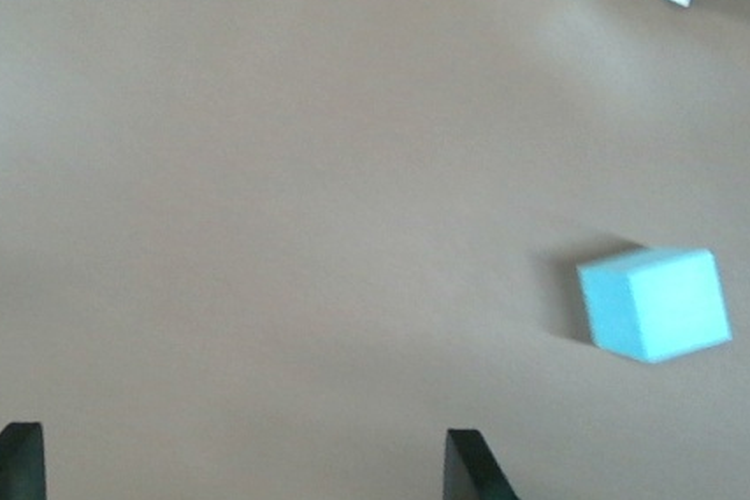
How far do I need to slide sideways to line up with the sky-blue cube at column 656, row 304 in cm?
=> 24.0 cm to the right
